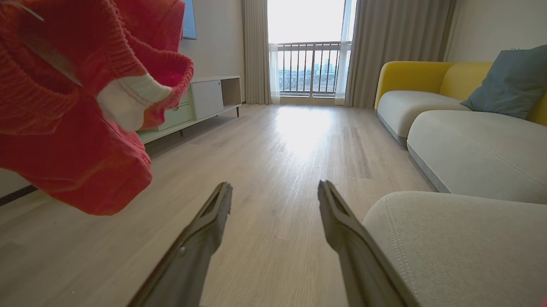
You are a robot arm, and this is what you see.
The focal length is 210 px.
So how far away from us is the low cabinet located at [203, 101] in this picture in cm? 196
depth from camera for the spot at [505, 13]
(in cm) 173
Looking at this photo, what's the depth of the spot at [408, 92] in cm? 207
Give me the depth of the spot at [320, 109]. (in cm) 318
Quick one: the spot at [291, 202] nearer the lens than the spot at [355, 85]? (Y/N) Y
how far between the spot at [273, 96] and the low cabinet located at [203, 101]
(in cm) 186
